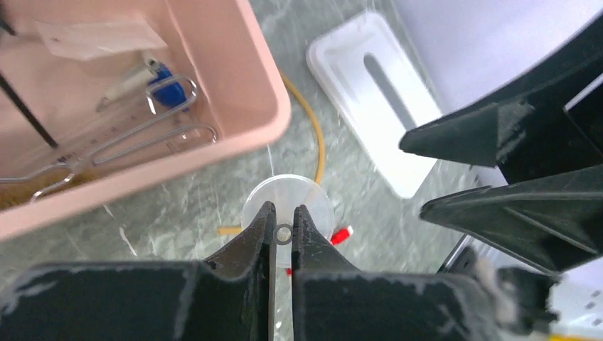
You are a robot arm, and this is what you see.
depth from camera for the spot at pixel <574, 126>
Approximately 165 mm.

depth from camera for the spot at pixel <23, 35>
Approximately 271 mm.

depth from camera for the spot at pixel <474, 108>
Approximately 168 mm.

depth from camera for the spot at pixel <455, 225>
Approximately 153 mm.

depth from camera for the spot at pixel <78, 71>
Approximately 288 mm.

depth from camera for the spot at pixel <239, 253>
Approximately 85 mm.

